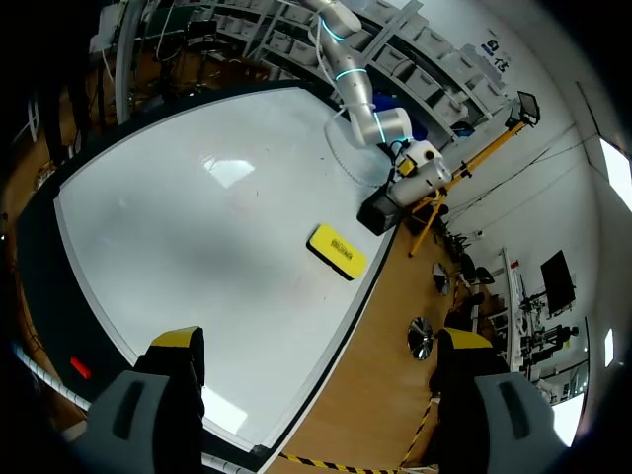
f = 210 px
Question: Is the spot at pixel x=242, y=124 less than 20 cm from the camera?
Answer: No

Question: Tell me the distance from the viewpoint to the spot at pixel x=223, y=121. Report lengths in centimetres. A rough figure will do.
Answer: 40

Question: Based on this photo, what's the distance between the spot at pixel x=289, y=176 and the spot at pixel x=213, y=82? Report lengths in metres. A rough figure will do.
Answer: 1.98

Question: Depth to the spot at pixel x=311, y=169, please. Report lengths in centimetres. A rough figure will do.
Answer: 46

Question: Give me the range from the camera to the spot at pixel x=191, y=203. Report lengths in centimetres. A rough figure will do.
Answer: 29

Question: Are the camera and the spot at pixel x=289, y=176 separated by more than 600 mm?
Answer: No

